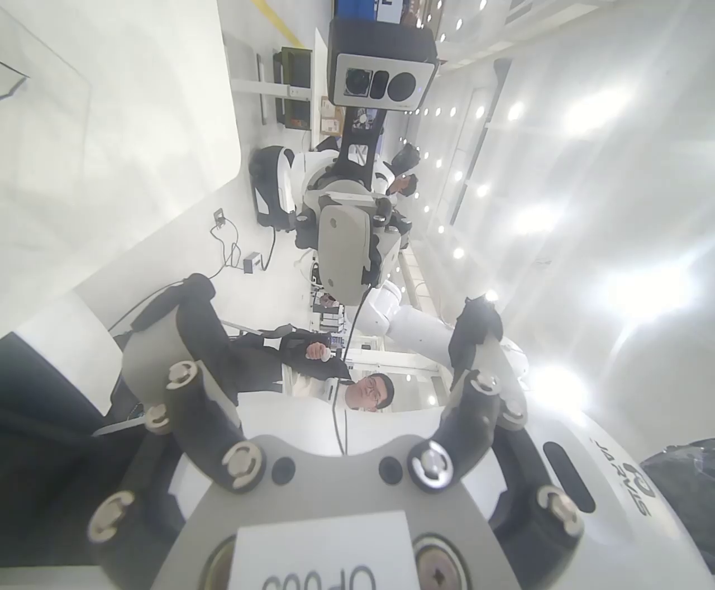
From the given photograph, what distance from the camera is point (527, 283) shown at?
4.213 metres

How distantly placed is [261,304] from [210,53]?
7.932 feet

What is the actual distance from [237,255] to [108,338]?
1510 mm

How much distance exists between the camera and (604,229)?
3.325 metres

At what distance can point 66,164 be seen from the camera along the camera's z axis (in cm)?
20.8

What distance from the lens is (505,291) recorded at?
14.970 ft

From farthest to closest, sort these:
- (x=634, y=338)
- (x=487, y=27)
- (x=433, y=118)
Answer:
(x=433, y=118), (x=487, y=27), (x=634, y=338)

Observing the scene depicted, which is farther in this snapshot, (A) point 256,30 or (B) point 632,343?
(B) point 632,343

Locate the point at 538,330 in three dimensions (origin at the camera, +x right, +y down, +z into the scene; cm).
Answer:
(318.1, 61.2, 407.7)

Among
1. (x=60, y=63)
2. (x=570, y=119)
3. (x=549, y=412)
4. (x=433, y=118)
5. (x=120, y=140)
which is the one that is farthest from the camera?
(x=433, y=118)

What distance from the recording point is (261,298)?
8.744 ft

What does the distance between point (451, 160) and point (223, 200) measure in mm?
5833

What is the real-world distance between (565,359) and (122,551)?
5.096 meters

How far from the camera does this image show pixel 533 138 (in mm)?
4121

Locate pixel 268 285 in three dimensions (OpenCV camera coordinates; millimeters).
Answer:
(-859, -90, 2844)

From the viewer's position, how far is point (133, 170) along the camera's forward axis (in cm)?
27.3

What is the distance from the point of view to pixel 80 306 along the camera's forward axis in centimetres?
54.7

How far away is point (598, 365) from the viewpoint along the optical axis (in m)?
3.389

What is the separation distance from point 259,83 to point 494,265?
4687 mm

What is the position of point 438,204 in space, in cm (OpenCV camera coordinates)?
(232.9, -218.0, 610.7)

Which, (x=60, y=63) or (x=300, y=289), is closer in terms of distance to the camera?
(x=60, y=63)

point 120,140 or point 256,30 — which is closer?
point 120,140

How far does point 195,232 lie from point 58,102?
143.7 cm
